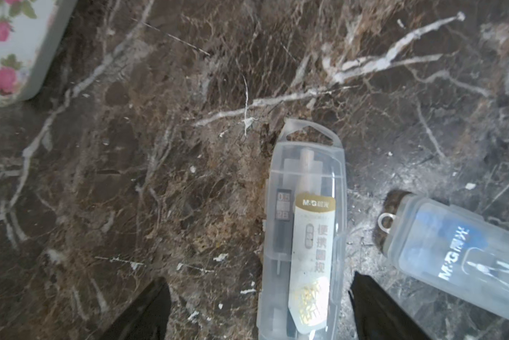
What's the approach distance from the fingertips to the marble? 7 centimeters
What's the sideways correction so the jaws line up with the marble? Left 12 centimeters
